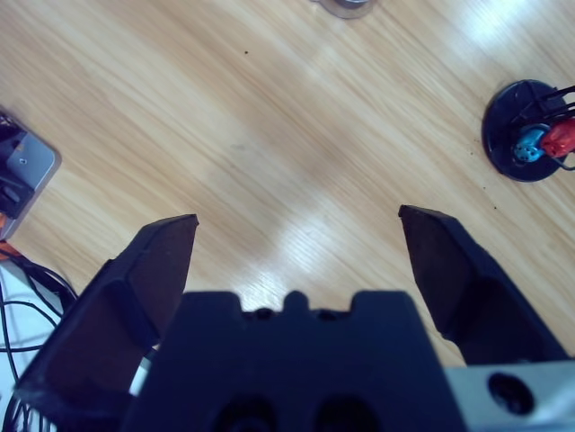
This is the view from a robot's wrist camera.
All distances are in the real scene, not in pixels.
The vector from the point at [57, 261] to the point at [560, 81] has a length of 588 millimetres.
The estimated depth of the point at [560, 81] from the camera is 293 millimetres.
The point at [81, 76] appears at a camera distance of 257 millimetres.
The segment joining the point at [81, 76] and the point at [560, 54] has a length of 520 millimetres.
Taking depth into account, the point at [111, 115] and the point at [444, 26] are 356 millimetres apart.
The point at [28, 290] sits 270 millimetres from the camera.
The camera sees the point at [57, 261] at a depth of 272 millimetres.
